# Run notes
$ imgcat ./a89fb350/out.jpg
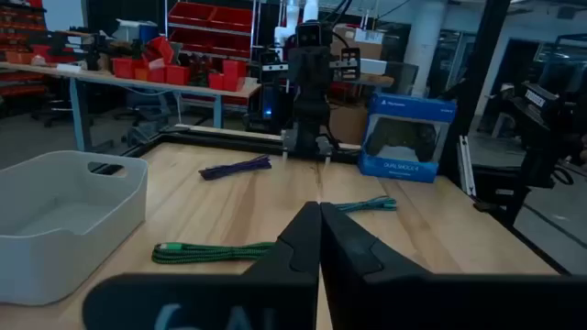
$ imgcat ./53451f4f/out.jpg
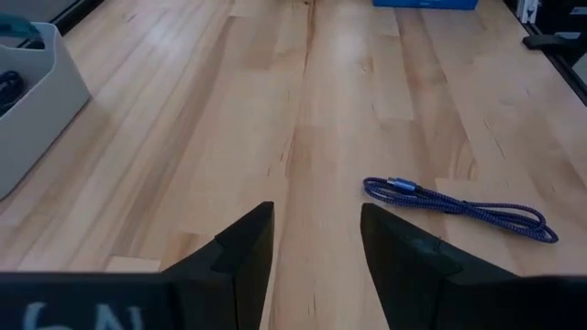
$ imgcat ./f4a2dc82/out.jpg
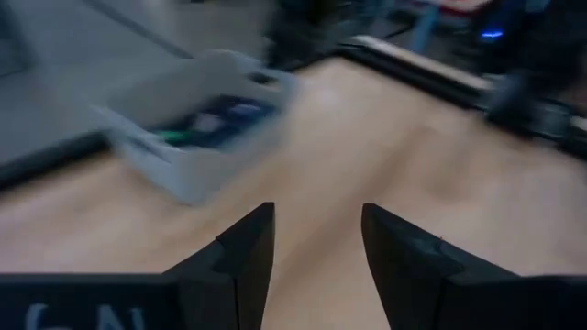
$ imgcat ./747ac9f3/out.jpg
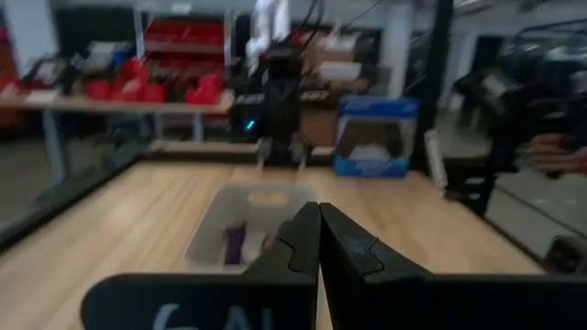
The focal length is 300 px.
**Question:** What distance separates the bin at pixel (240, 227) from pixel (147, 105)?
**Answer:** 2.21 metres

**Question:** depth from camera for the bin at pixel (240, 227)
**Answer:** 0.44 metres

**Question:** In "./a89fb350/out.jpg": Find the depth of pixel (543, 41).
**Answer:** 4.50 metres

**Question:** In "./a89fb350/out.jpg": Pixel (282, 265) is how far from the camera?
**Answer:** 0.06 metres

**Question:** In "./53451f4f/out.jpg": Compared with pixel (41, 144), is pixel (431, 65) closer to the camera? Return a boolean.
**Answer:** false

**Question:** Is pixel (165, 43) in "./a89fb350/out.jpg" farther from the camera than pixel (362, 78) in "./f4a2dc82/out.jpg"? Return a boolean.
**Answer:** true

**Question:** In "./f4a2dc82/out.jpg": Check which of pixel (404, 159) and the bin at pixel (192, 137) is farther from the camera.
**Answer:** pixel (404, 159)

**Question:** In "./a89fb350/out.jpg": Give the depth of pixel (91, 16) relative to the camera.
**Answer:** 4.32 metres

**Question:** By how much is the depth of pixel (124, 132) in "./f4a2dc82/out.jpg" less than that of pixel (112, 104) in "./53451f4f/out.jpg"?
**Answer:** 0.07 metres

